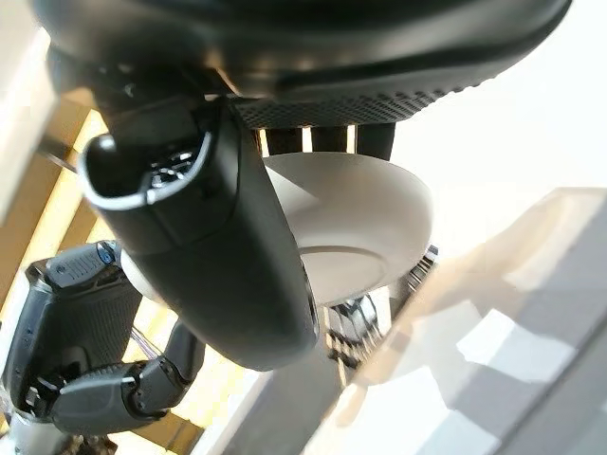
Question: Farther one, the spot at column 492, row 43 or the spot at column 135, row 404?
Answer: The spot at column 135, row 404, by depth.

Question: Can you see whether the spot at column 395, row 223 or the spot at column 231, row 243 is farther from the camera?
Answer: The spot at column 395, row 223 sits farther back.

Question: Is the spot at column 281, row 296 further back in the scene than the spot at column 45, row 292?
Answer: no

